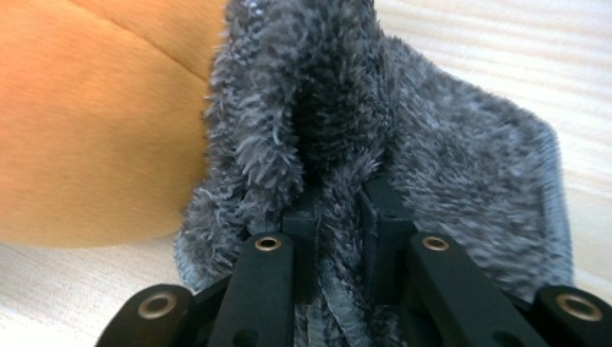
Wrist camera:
what's the real distance the grey cloth at (433, 145) to pixel (22, 100)
Answer in a sentence. Answer: The direct distance between the grey cloth at (433, 145) and pixel (22, 100) works out to 117 mm.
So is the orange plush at (93, 123) further from the camera than 40 mm, would you say? Reply YES or NO. Answer: YES
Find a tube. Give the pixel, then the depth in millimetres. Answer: This image doesn't seem to have a tube in it.
